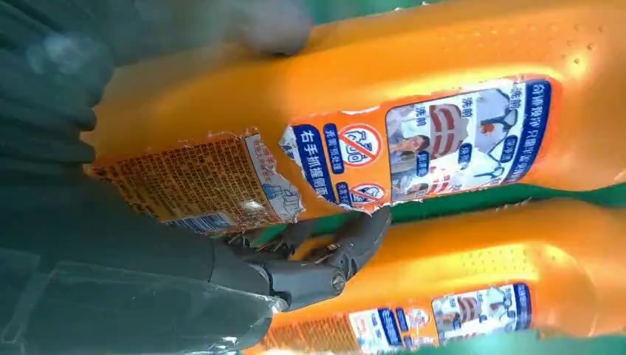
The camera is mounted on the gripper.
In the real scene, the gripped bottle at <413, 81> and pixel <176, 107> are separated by three inches, point to point.
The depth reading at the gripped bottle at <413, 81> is four inches.
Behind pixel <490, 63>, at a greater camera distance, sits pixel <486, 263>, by two inches.
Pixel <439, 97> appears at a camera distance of four inches.
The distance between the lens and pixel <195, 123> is four inches.
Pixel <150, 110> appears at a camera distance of four inches.
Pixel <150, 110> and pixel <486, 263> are six inches apart.
